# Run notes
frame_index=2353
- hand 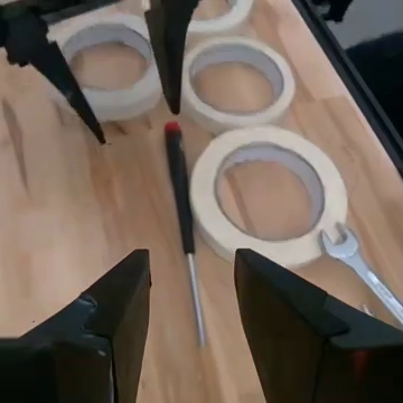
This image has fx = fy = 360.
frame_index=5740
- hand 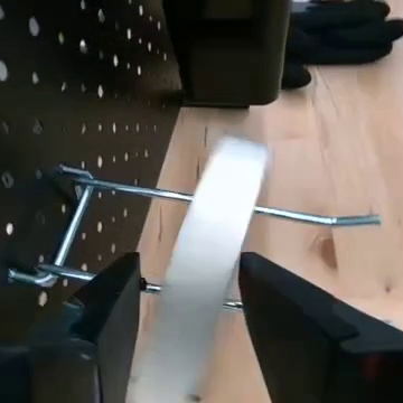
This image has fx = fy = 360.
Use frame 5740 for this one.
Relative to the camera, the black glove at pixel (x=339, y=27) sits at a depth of 35.1 cm.
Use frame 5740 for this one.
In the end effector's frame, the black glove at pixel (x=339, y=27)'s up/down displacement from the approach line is 9.9 cm up.
